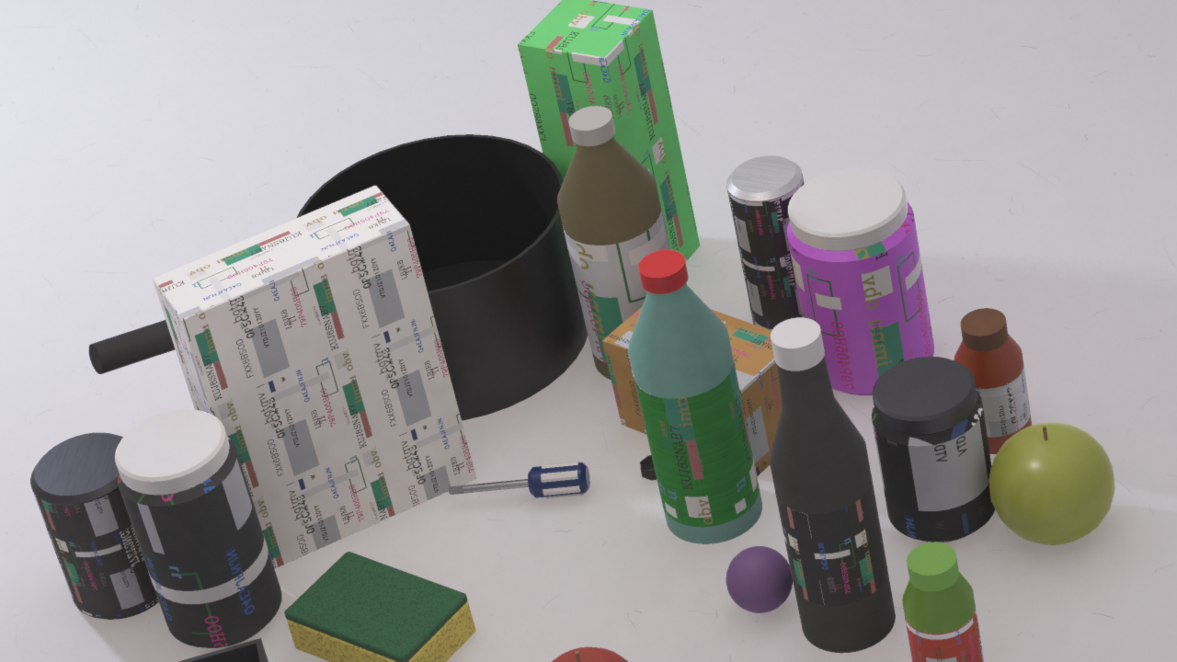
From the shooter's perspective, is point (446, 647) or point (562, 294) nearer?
point (446, 647)

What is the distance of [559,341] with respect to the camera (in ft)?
7.630

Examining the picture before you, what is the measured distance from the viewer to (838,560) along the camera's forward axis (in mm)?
2004

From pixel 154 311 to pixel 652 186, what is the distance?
1.512ft

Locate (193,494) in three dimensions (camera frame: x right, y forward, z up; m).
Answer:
(-0.253, 2.087, -0.104)

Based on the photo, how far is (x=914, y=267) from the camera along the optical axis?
2.210 metres

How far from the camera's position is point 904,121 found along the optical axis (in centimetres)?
251.9

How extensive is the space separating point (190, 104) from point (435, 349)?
2.064 ft

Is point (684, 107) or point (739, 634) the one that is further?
point (684, 107)

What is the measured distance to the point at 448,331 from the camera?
2.269 m

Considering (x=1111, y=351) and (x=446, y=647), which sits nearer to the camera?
(x=446, y=647)

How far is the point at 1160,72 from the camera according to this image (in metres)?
2.508

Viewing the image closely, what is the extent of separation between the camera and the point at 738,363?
2184mm

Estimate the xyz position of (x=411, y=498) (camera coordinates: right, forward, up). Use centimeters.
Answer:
(-12.2, 224.3, -11.5)

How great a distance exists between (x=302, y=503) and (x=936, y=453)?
43.9 cm

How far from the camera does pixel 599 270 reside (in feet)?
7.411

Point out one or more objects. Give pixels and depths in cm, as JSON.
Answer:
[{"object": "bottle", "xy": [691, 408], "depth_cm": 209.1}, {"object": "can", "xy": [92, 527], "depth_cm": 215.7}]

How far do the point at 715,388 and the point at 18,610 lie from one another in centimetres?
51.9
